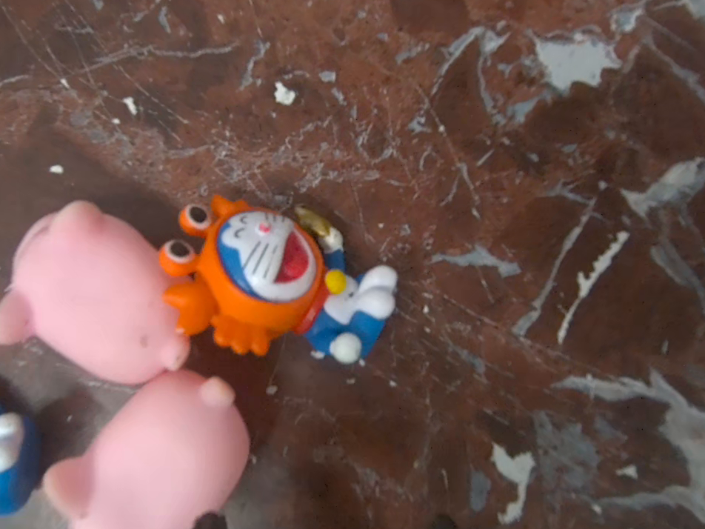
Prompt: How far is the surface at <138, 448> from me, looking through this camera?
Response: 10.3 centimeters

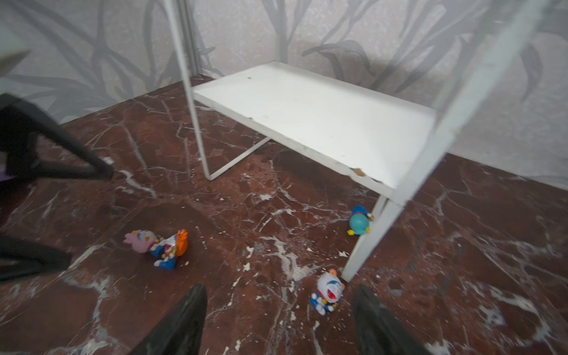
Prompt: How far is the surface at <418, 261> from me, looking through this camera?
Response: 29.8 centimeters

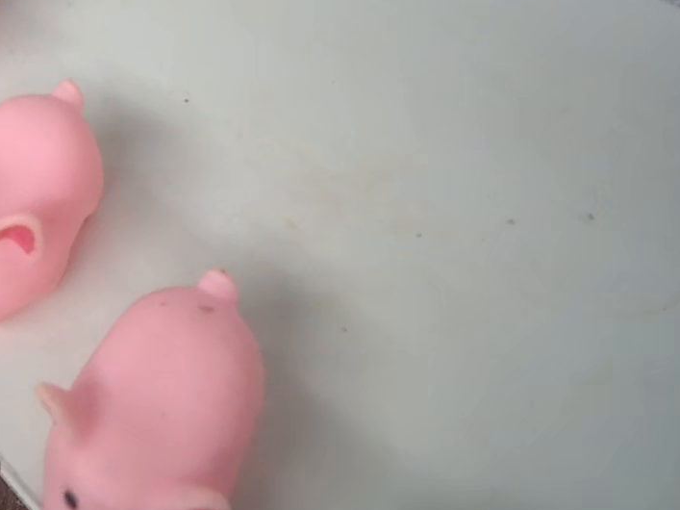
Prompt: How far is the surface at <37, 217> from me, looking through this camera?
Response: 10.5 centimeters

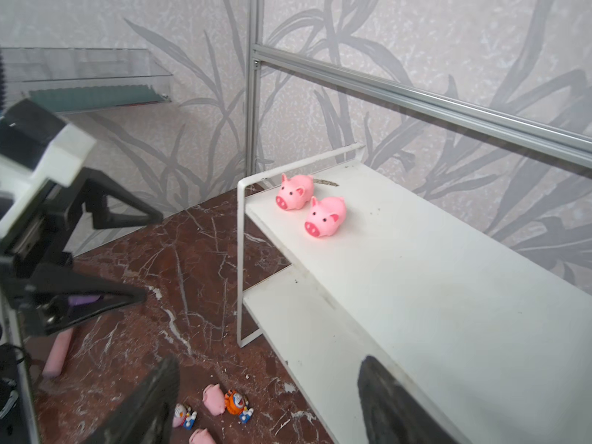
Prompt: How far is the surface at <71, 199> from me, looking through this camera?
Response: 20.3 centimeters

